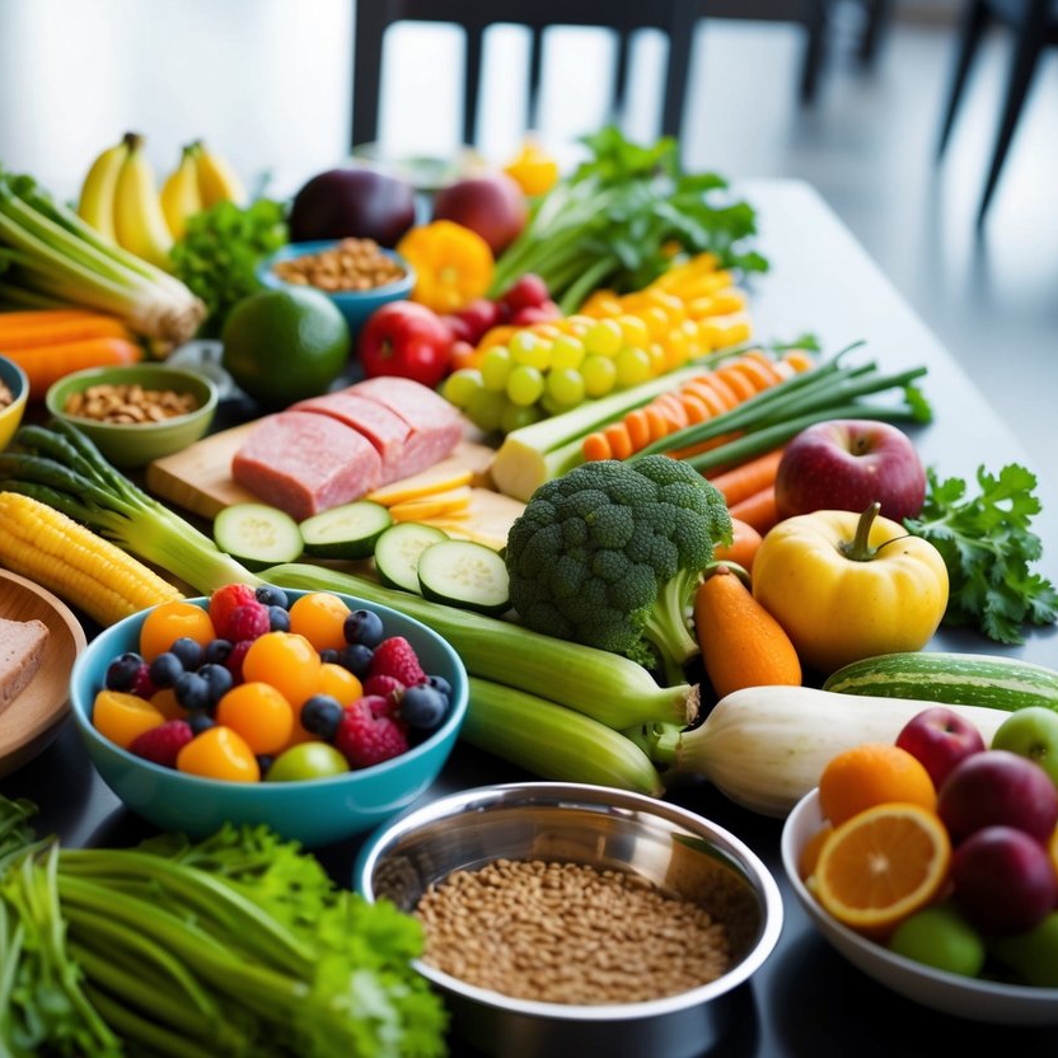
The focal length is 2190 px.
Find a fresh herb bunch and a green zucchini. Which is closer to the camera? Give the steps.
Fresh herb bunch: at (626, 224), depth ≈ 180.2 cm
Green zucchini: at (970, 686), depth ≈ 117.1 cm
Depths: 117.1 < 180.2
Answer: green zucchini
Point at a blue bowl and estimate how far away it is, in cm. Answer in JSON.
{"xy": [268, 797], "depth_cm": 103.2}
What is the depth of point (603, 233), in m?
1.814
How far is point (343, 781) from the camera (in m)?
1.034
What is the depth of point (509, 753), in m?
1.158
